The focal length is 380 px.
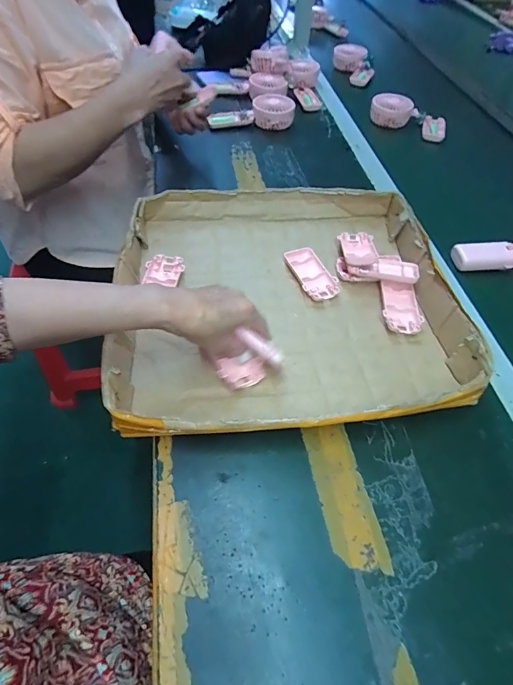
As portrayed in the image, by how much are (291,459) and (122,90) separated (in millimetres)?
541

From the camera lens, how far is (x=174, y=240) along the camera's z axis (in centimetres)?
57.7

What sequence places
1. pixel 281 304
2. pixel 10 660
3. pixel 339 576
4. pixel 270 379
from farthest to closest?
pixel 281 304, pixel 270 379, pixel 339 576, pixel 10 660

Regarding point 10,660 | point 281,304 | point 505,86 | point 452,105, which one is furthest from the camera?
point 505,86

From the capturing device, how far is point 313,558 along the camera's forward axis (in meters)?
0.341

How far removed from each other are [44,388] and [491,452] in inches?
48.32

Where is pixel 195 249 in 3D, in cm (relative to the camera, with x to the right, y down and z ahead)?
(-9.2, -14.0, 57.4)

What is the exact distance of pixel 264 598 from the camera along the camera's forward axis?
1.058 feet

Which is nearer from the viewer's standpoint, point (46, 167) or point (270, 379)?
point (270, 379)

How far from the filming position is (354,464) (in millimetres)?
396

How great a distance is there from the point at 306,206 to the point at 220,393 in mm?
349

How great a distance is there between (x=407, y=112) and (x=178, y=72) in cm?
57.1

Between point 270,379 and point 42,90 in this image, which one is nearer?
point 270,379

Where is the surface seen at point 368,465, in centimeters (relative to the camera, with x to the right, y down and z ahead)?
(11.6, 12.8, 39.5)

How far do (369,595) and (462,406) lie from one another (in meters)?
0.221

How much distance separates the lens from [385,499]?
37.7 cm

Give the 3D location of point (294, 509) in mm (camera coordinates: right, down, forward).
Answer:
(37, 160, 365)

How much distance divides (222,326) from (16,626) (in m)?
0.262

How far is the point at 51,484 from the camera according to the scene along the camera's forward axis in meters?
1.101

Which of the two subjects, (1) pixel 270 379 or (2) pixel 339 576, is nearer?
(2) pixel 339 576

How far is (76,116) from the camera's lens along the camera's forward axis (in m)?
0.521

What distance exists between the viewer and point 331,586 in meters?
0.330

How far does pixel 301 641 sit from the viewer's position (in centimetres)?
30.7
